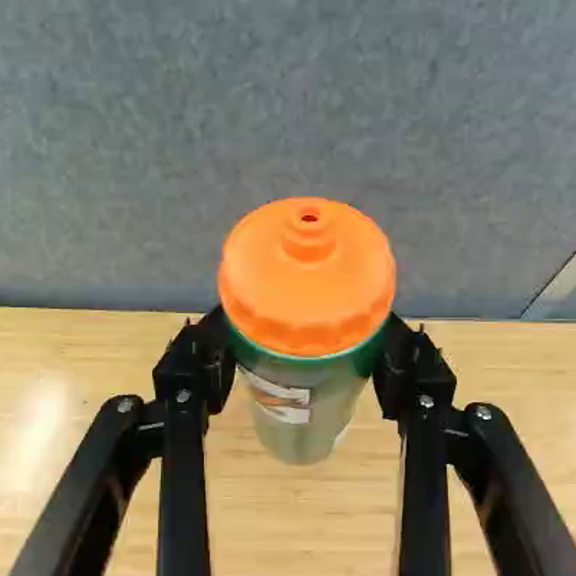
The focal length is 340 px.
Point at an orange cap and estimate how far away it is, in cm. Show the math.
Location: (308, 267)
Edges: (219, 276), (394, 276)
Apparent size = 394 - 219 = 175 px
Physical size ≈ 6.4 cm
Distance from the camera = focal length * physical size / apparent size = 340 * 6.4 / 175 = 12.4 cm
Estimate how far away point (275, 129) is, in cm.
31.5
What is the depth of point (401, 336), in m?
0.157
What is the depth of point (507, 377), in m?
0.436
